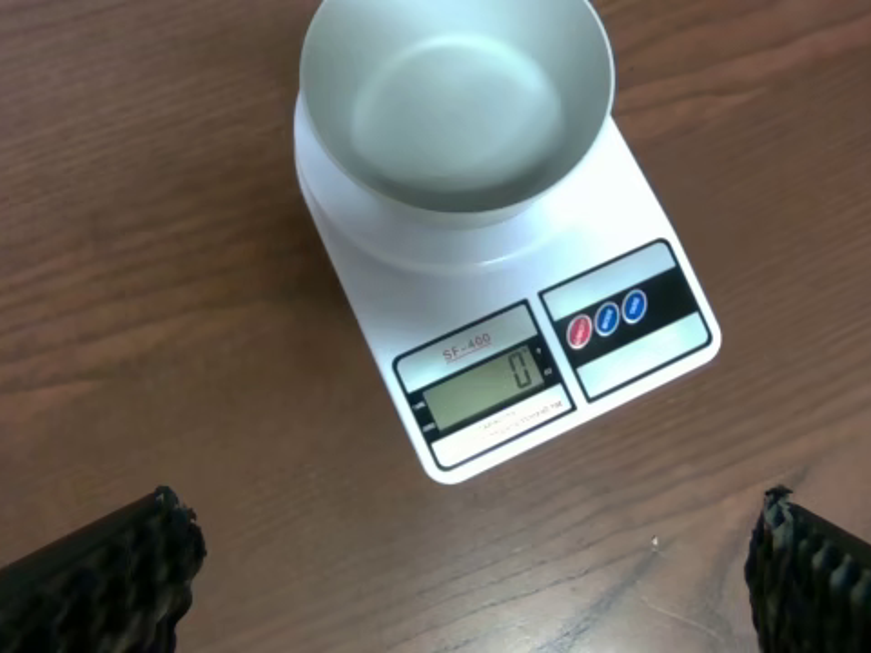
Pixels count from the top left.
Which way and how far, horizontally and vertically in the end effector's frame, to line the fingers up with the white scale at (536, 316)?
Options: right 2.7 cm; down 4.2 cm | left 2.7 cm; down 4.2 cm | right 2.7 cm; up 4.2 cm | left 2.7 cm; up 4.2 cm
right 2.7 cm; down 4.2 cm
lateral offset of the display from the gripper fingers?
Right 1.3 cm.
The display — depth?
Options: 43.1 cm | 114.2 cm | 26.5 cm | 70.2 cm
26.5 cm
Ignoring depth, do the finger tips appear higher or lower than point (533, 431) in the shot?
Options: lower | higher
lower
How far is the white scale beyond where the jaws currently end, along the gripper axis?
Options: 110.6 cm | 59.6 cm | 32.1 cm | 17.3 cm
17.3 cm
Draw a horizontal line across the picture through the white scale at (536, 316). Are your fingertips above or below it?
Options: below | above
below
